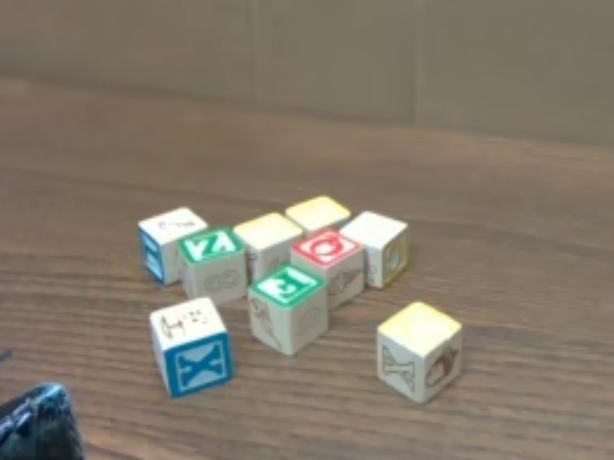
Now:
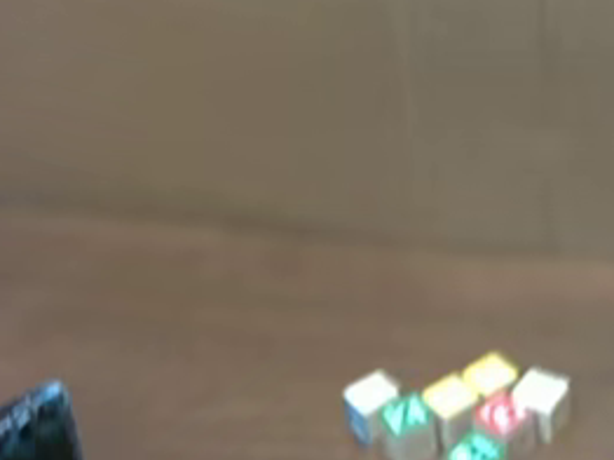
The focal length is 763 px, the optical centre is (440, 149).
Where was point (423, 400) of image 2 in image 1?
[234, 232]
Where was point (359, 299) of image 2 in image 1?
[179, 152]
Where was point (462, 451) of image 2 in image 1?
[274, 282]
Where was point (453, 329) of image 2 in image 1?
[284, 182]
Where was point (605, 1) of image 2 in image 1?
out of view
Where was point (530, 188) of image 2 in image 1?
[386, 45]
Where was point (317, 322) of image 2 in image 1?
[124, 170]
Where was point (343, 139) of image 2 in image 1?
out of view
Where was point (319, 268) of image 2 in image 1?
[137, 123]
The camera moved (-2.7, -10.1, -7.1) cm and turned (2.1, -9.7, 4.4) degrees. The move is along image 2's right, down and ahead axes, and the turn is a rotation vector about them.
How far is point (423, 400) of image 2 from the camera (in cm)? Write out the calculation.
Same point in image 1: (234, 232)
Lens distortion: small
Without the rotation = (234, 232) rotated by (-2.1, 9.7, -4.4) degrees = (375, 268)
Parallax in y = 268 - 400 = -132 px
Pixels from centre = 268 - 149 = 119 px
Depth = (focal length · move down - pixels from centre · move ahead) / parallax = (763 · (-10.1) - 119 · (-7.1)) / (-132) = (-7706.3 - (-844.9)) / (-132) = -6861.4 / (-132) = 52.0 cm
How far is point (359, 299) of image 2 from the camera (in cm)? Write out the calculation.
Same point in image 1: (179, 152)
Lens distortion: small
Without the rotation = (179, 152) rotated by (-2.1, 9.7, -4.4) degrees = (318, 194)
Parallax in y = 194 - 299 = -105 px
Pixels from centre = 194 - 149 = 45 px
Depth = (focal length · move down - pixels from centre · move ahead) / parallax = (763 · (-10.1) - 45 · (-7.1)) / (-105) = (-7706.3 - (-319.5)) / (-105) = -7386.8 / (-105) = 70.4 cm
